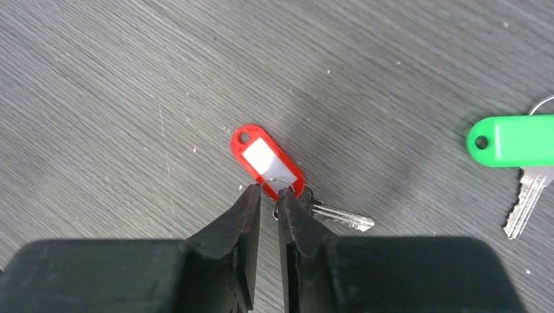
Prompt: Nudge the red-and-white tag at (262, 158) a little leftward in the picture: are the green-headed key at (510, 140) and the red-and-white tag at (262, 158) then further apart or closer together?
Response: further apart

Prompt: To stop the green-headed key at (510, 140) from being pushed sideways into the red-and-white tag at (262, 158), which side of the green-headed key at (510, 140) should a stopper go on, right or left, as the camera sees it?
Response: left

